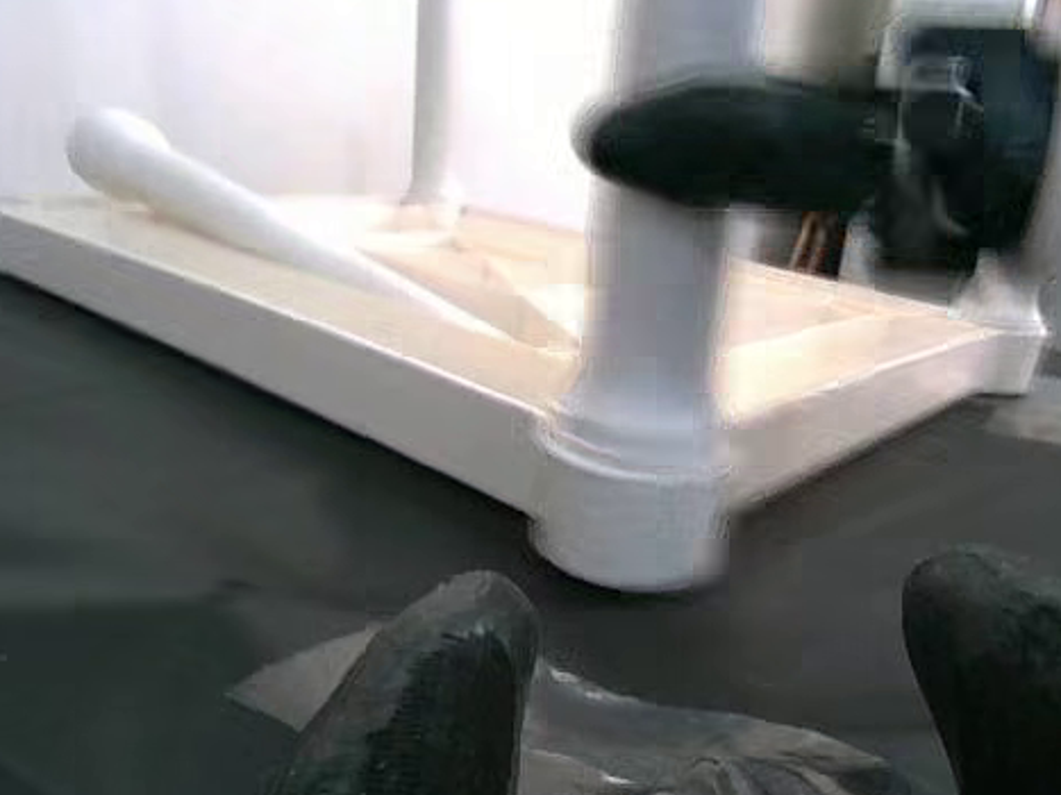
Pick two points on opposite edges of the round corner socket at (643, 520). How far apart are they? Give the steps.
Real size ≈ 5.7 cm
Edge pixels: (536, 492), (725, 543)
Apparent size = √((725 - 536)² + (543 - 492)²) = 196 px
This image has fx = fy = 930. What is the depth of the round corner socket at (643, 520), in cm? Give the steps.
Distance from the camera = focal length · real size / apparent size = 930 · 5.7 / 196 = 27.0 cm
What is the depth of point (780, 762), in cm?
19.4
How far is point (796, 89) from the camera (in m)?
0.21
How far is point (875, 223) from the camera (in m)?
0.23
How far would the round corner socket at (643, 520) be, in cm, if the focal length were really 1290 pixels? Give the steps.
Distance from the camera = focal length · real size / apparent size = 1290 · 5.7 / 196 = 37.5 cm
